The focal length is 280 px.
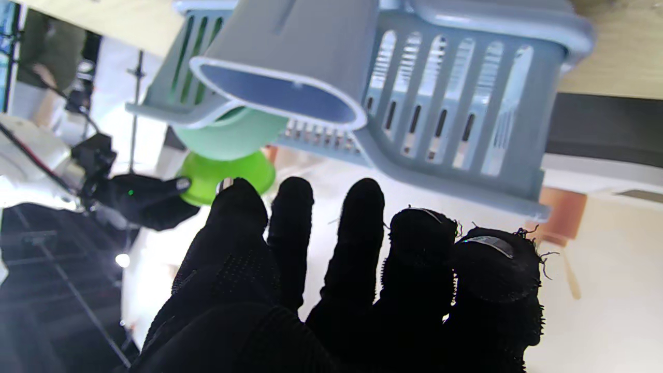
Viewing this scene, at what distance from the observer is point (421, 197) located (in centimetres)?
59.8

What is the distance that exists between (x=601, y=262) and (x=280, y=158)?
29.55 inches

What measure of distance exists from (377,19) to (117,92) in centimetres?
287.7

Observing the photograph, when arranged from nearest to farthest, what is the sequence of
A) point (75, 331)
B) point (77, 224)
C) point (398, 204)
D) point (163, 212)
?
point (163, 212) < point (398, 204) < point (75, 331) < point (77, 224)

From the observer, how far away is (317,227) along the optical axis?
30.52 inches

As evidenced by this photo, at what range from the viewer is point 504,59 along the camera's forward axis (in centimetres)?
21.1

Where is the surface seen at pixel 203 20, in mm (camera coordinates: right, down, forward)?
(-130, -187, 309)

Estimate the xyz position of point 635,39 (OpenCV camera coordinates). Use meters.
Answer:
(0.310, -0.151, 0.273)

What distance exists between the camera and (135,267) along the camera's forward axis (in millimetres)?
1220

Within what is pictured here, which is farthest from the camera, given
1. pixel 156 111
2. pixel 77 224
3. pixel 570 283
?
pixel 77 224

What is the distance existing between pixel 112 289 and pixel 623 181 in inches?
173.62

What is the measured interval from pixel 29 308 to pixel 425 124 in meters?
3.975

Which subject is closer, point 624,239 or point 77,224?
point 624,239

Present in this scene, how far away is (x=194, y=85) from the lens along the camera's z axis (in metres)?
0.308

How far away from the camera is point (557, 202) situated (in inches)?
18.28

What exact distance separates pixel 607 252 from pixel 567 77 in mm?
263

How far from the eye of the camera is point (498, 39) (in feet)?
0.695

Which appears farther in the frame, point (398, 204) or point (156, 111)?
point (398, 204)

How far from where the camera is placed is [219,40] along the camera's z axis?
20.8cm

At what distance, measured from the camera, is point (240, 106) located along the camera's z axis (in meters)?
0.290

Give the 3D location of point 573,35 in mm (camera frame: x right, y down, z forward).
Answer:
(172, -107, 191)

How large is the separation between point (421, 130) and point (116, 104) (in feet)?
9.647

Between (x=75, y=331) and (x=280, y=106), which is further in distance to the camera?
(x=75, y=331)
